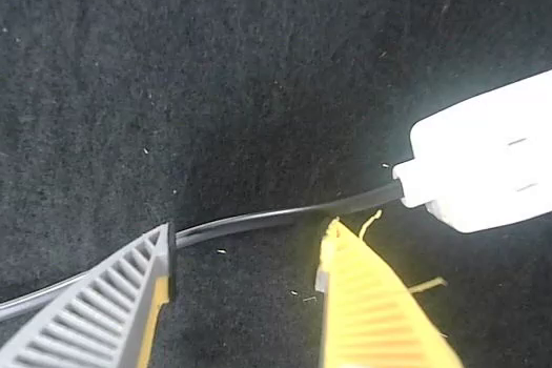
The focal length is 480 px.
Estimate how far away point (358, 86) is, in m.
0.127
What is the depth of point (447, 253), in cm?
14.0
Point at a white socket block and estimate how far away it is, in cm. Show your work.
Location: (492, 164)
Endpoints: (474, 97), (516, 222)
Span in the image = sqrt((516 - 474)^2 + (222 - 97)^2) = 132 px
Physical span ≈ 3.2 cm
Depth = focal length * physical span / span in the image = 480 * 3.2 / 132 = 11.6 cm
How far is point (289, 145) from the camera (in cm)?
13.0
